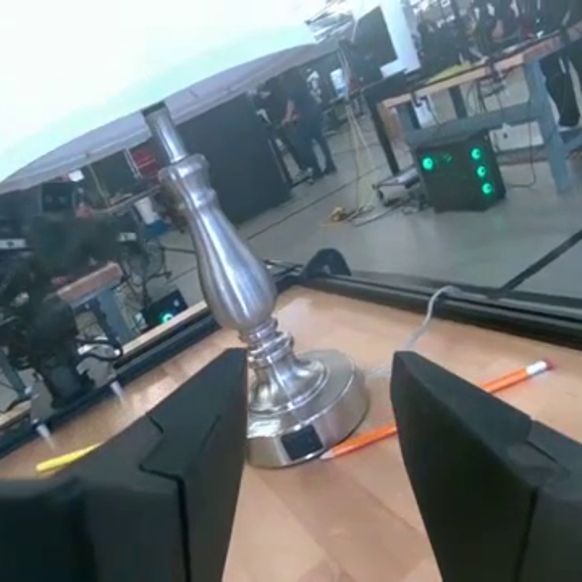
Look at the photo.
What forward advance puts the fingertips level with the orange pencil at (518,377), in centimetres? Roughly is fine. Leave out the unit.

25

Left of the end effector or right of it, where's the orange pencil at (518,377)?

right

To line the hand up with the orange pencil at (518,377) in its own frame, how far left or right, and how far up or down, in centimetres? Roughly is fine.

right by 17, down by 14

